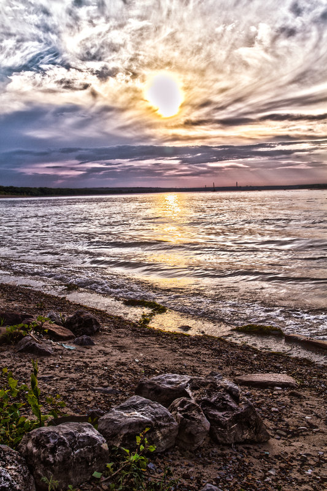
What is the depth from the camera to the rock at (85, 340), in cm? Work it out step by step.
Edges: (73, 342), (94, 342)
True span parallel to the image plane ≈ 36.1 cm
Span in pixels = 94 - 73 = 21 px
Focal length ≈ 320 px
Depth = focal length · true span / span in pixels = 320 · 36.1 / 21 = 550.1 cm
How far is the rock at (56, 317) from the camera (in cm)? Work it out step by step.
Edges: (47, 313), (63, 321)
True span parallel to the image plane ≈ 35.9 cm
Span in pixels = √((63 - 47)² + (321 - 313)²) = 18 px
Depth = focal length · true span / span in pixels = 320 · 35.9 / 18 = 638.2 cm
